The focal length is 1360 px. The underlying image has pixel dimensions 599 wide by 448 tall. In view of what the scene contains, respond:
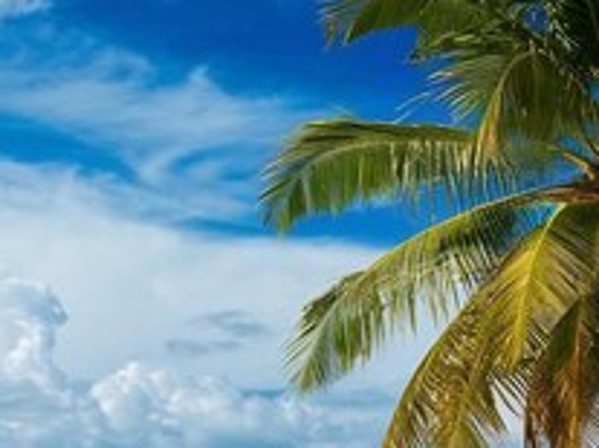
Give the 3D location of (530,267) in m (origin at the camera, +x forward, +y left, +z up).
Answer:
(8.78, -1.50, -0.28)

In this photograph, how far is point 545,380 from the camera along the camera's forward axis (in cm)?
976

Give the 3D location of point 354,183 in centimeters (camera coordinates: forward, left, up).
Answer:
(1093, -44, 32)

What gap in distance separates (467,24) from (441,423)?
9.81 feet

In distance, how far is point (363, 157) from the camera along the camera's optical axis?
10.7 meters

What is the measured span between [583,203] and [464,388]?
156cm

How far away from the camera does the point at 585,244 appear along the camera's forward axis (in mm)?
9294

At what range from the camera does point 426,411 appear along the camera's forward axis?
9.97 meters

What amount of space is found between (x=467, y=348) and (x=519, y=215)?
1379 millimetres

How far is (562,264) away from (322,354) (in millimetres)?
2503

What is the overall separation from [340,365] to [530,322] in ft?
8.34

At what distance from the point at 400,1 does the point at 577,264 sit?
2611mm

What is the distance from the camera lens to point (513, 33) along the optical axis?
10183 mm

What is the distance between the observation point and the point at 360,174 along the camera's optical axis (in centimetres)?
1087

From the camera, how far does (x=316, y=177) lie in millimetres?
10939

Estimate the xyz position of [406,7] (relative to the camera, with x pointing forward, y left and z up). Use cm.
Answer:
(1038, -82, 164)

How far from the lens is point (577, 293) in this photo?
8.82m

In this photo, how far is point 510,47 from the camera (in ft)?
33.1
